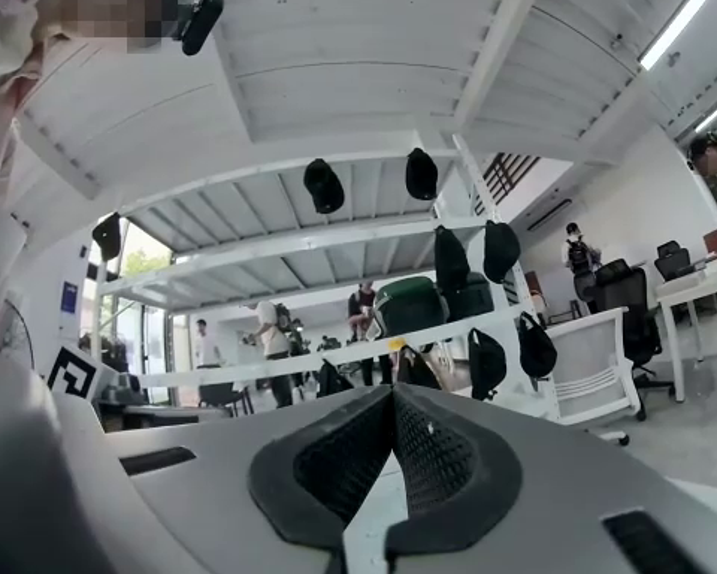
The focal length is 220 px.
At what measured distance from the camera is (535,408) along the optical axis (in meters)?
0.699

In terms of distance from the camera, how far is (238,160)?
164.6 cm

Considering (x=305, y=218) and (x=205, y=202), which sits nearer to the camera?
(x=205, y=202)

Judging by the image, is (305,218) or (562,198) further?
(562,198)

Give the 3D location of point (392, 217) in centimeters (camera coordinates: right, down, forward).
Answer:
(23.8, -50.5, 157.0)

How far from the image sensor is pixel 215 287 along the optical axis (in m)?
1.142

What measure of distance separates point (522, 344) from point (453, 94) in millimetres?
2175

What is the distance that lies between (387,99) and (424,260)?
1.510 m

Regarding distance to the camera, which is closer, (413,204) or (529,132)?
(413,204)

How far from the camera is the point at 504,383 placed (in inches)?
43.42

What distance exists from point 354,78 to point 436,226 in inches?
60.28

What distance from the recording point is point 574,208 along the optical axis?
3.024 metres

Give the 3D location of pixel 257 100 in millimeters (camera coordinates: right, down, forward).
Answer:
(-856, -1459, 1433)

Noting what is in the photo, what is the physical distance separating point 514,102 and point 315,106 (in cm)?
200.1

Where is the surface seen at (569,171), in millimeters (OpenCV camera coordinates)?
(3205, -1785, 2306)

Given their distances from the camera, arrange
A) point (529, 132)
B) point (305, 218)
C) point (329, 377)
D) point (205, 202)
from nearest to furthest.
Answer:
point (329, 377) < point (205, 202) < point (305, 218) < point (529, 132)

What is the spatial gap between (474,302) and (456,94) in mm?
1965

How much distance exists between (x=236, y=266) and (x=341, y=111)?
5.437ft

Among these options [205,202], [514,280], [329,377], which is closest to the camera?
[329,377]

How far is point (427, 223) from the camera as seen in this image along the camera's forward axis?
88.2 cm

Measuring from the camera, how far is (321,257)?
3.387 feet

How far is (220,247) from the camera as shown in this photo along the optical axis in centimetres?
150.4

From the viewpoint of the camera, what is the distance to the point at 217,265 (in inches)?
32.74
